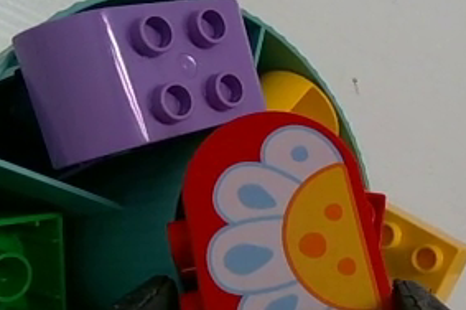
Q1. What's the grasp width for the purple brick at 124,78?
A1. About 0.03 meters.

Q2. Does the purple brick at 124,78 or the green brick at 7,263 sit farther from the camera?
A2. The green brick.

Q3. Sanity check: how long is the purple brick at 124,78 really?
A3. About 0.06 meters.

